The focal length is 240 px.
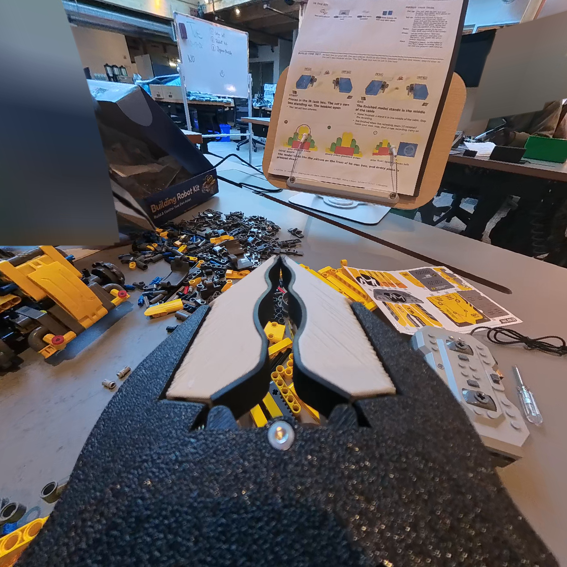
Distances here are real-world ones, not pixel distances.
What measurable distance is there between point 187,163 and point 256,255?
276 millimetres

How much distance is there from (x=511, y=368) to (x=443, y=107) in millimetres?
434

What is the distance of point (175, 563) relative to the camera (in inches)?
1.43

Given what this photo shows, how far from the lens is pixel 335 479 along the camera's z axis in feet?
0.148

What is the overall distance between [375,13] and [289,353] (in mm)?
638

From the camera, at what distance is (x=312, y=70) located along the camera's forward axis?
456mm

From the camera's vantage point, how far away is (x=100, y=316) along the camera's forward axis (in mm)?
230

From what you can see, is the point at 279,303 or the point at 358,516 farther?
the point at 279,303

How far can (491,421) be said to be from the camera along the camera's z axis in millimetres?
160

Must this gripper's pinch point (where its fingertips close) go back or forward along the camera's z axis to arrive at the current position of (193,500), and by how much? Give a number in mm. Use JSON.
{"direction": "back", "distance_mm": 110}

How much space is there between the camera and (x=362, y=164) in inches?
17.79

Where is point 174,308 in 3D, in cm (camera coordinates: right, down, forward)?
(-12.2, 2.8, 26.6)

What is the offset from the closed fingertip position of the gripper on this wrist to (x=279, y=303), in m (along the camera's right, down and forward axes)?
(-0.004, 0.038, 0.129)

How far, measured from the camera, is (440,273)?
0.372 metres

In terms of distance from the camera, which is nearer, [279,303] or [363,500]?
[363,500]

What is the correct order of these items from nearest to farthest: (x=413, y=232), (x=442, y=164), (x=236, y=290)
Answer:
1. (x=236, y=290)
2. (x=442, y=164)
3. (x=413, y=232)

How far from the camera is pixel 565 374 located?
23.7 cm

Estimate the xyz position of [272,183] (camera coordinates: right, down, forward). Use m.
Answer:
(-0.024, -0.210, 0.497)

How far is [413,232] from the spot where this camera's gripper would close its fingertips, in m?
0.444

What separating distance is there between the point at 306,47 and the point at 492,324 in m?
0.573

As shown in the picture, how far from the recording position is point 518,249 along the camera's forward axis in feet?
4.624

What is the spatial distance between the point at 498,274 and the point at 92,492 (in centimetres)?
51.1

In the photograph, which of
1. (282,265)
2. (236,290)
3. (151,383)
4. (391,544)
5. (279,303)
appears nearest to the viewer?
(391,544)

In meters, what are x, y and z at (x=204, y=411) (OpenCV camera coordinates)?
(-0.020, 0.032, 0.060)

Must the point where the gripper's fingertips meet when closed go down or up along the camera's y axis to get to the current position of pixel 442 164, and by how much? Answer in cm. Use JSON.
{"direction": "up", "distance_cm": 19.8}

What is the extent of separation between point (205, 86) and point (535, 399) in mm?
3606

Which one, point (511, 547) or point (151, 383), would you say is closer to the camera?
point (511, 547)
